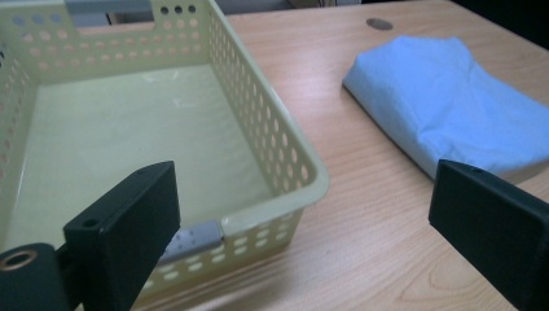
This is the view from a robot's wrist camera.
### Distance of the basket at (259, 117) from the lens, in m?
0.23

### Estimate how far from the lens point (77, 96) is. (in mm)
304

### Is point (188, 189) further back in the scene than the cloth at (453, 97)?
No

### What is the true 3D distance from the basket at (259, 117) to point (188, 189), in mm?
87

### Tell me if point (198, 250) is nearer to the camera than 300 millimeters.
Yes

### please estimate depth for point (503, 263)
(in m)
0.07

